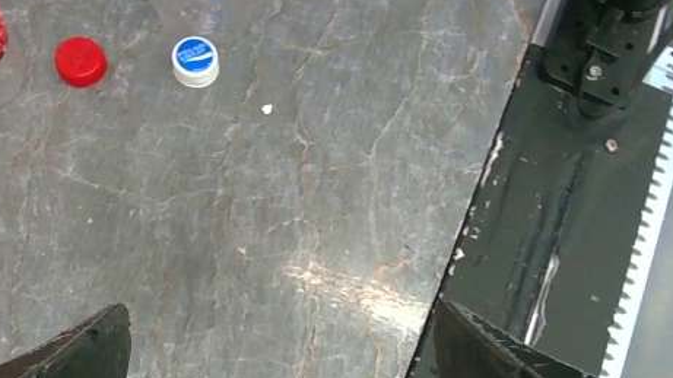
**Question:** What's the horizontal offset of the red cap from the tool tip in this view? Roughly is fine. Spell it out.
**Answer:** Left: thirteen centimetres

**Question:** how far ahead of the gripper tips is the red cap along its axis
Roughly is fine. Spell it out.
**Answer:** Twenty-five centimetres

